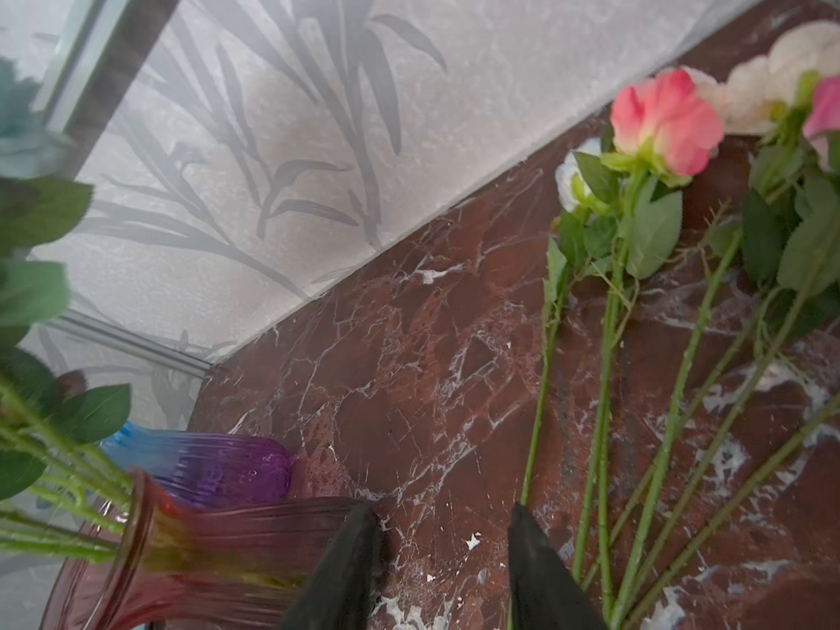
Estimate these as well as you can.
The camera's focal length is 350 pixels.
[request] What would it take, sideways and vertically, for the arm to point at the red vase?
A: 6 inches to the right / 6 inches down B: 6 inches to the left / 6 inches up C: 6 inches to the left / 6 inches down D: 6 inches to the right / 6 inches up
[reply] C
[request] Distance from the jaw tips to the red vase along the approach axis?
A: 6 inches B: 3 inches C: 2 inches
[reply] B
